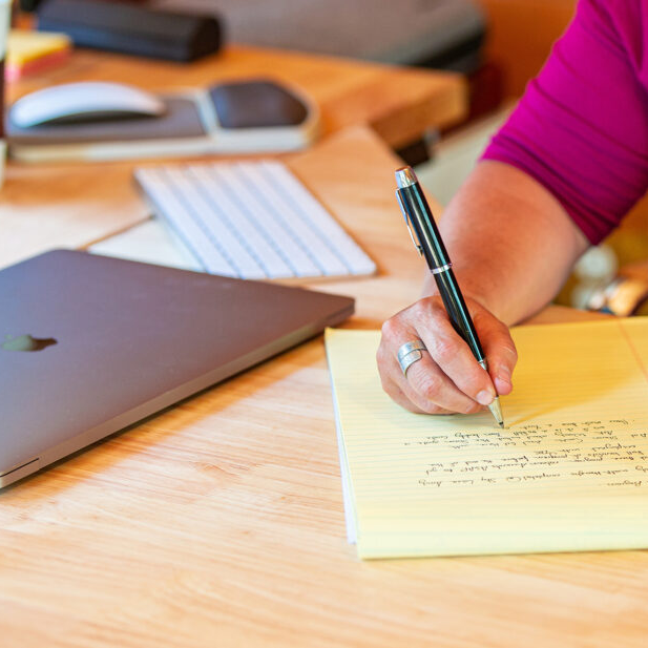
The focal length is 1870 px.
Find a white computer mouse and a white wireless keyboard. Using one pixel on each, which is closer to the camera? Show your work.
White computer mouse: pixel (83, 103), depth ≈ 149.1 cm
White wireless keyboard: pixel (252, 221), depth ≈ 129.2 cm
Depths: 129.2 < 149.1
Closer: white wireless keyboard
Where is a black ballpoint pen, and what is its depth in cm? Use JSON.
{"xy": [438, 267], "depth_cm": 100.6}
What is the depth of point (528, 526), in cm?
87.4
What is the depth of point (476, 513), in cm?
88.6
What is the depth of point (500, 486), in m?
0.910
